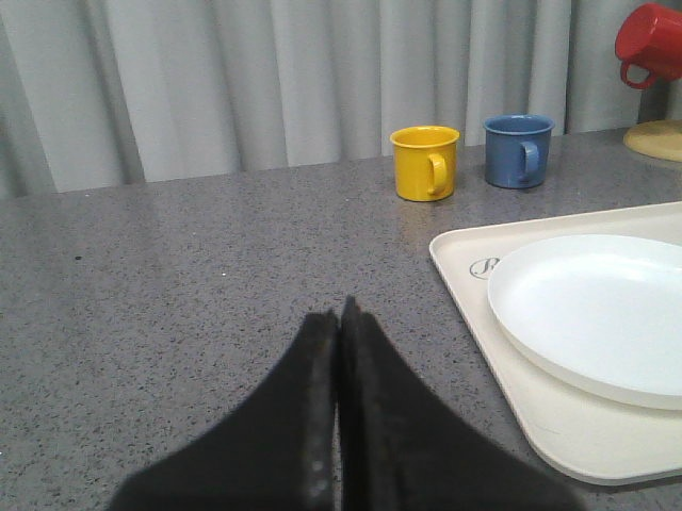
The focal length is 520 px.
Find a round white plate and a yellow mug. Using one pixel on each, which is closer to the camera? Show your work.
Round white plate: pixel (588, 303), depth ≈ 38.6 cm
Yellow mug: pixel (424, 149), depth ≈ 54.9 cm
Comparison: 38.6 < 54.9
Answer: round white plate
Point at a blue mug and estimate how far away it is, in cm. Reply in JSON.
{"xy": [517, 138], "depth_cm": 56.3}
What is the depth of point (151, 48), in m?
0.65
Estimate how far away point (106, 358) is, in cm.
38.3
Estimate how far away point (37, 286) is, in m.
0.48
